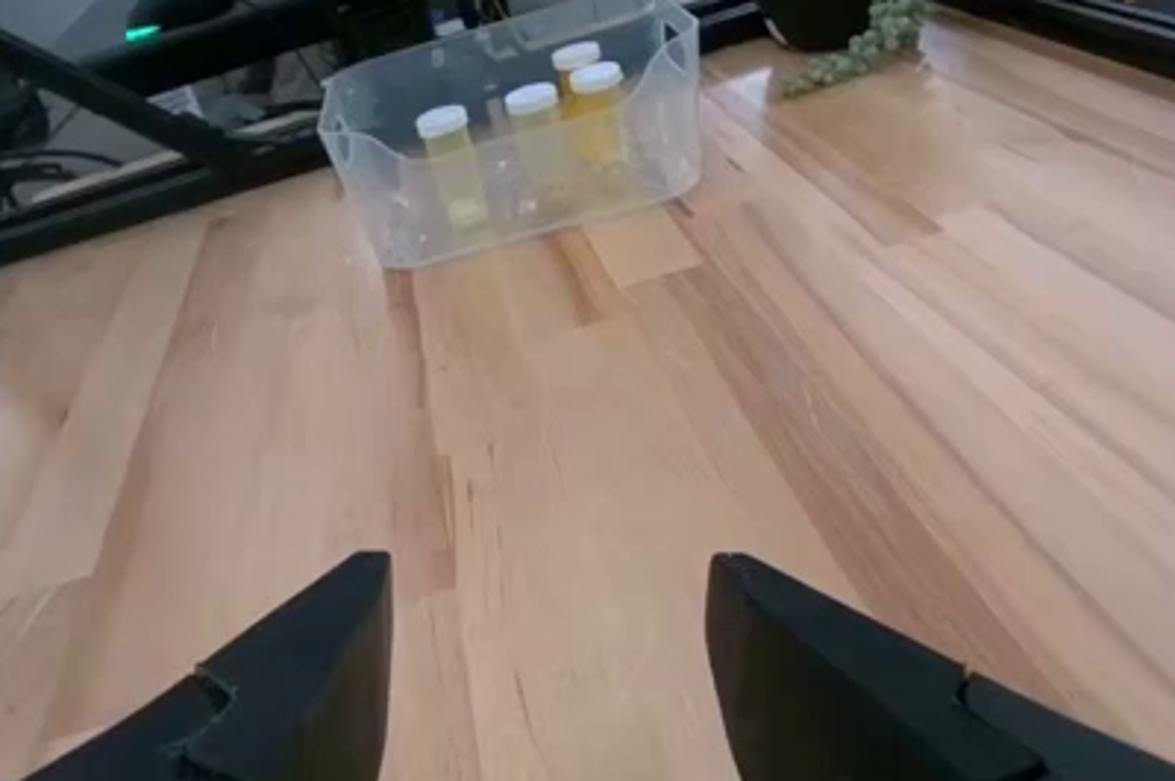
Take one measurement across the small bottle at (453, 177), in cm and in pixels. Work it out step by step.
True size ≈ 6.5 cm
Edges: (440, 106), (464, 230)
Size in pixels = √((464 − 440)² + (230 − 106)²) = 126 px
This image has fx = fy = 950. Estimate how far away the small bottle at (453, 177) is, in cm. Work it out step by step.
Depth = focal length × true size / size in pixels = 950 × 6.5 / 126 = 49.0 cm
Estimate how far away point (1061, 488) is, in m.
0.277
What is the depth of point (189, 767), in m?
0.060
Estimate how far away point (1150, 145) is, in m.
0.424
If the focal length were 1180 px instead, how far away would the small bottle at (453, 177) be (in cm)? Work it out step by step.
Depth = focal length × true size / size in pixels = 1180 × 6.5 / 126 = 60.9 cm
